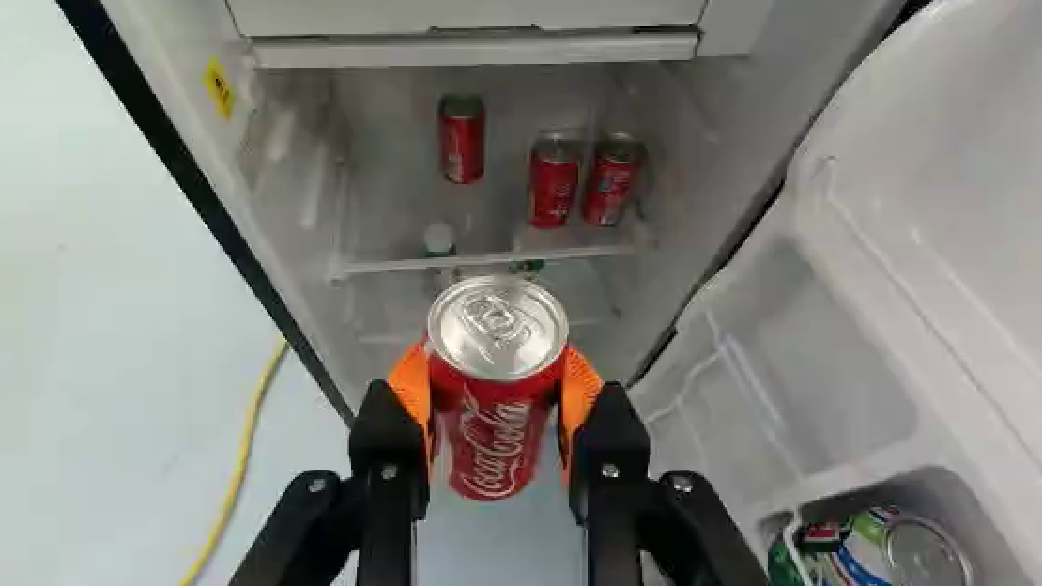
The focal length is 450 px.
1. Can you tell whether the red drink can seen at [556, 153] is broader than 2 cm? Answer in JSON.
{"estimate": true}
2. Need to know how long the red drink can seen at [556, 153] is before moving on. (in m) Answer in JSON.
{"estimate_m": 0.105}
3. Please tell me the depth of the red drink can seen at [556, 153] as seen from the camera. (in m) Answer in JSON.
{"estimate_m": 0.490}
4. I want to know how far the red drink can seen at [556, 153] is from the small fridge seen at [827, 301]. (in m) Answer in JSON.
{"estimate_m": 0.299}
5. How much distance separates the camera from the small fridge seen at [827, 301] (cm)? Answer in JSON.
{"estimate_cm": 27.8}
